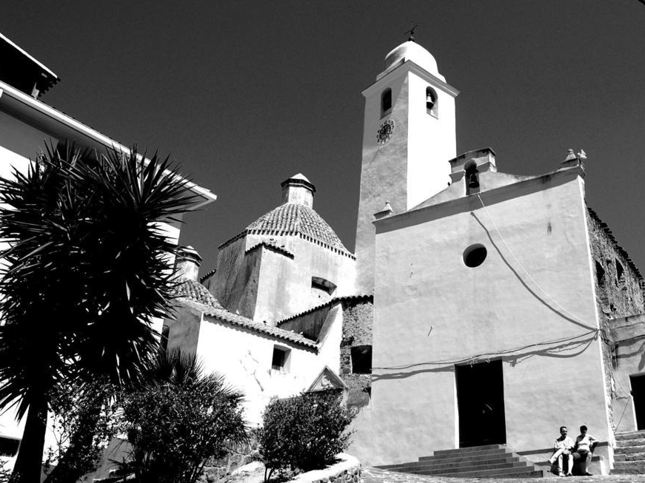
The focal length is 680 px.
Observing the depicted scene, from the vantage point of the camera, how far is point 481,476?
48.7 feet

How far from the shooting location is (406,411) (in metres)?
18.5

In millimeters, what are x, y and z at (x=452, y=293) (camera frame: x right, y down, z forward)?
(3690, 1466, 19061)

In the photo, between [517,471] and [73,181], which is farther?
[517,471]

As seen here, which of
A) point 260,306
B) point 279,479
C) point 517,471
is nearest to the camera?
point 279,479

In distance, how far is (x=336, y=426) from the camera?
12.4m

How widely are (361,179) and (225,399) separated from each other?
2078 cm

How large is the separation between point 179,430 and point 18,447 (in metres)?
6.43

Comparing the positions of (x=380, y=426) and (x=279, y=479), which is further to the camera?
(x=380, y=426)

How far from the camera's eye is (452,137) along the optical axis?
3175 cm

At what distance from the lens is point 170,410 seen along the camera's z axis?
10.5 m

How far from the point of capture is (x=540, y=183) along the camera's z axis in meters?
18.6

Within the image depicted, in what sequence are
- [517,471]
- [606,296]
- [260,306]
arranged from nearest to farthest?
[517,471]
[606,296]
[260,306]

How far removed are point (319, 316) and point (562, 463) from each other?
14.0m

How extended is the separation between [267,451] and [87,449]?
10.2ft

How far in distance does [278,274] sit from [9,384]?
2027 centimetres

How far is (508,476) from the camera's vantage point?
14617mm

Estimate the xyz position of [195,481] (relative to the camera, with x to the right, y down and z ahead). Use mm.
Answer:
(-2009, 3797, 10702)

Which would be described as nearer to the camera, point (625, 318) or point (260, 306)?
point (625, 318)

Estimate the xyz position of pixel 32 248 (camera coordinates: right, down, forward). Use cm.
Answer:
(-485, 12, 1139)

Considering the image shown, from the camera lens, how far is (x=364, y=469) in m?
15.7

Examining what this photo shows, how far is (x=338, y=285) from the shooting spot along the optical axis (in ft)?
109

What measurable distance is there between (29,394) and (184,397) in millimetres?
2412
